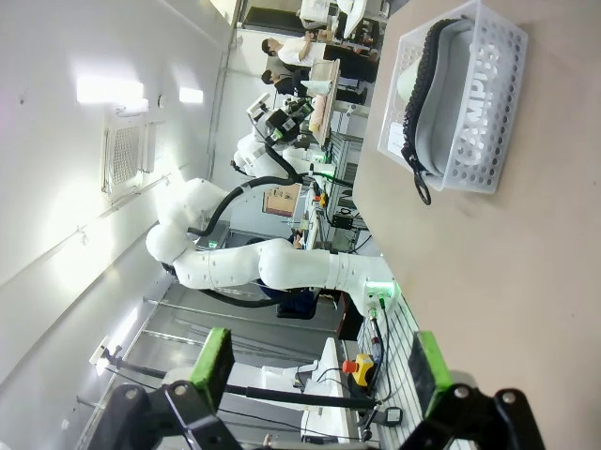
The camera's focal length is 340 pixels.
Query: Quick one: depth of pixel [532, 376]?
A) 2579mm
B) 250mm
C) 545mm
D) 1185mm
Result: B
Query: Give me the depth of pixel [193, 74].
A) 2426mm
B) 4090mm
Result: B
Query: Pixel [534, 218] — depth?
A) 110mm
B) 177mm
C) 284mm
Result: C
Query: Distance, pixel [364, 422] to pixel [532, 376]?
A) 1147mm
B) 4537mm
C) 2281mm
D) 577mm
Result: D
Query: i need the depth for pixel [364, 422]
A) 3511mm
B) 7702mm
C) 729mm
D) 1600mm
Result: C
